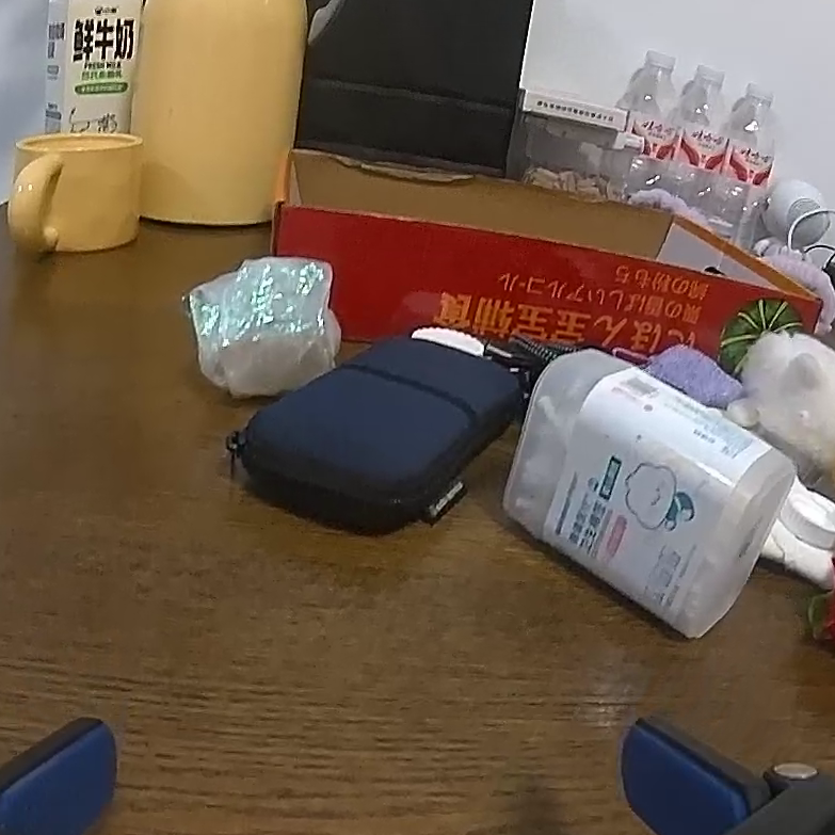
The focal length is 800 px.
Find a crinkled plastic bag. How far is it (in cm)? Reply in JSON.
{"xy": [265, 330], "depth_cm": 31.2}
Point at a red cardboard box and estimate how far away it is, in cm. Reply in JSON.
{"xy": [547, 287], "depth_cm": 40.3}
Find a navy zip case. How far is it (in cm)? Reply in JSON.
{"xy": [387, 436], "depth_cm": 27.5}
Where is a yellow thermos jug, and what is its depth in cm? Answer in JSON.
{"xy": [227, 52], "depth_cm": 52.7}
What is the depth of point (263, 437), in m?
0.266
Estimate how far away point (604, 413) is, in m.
0.236
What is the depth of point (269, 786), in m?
0.179
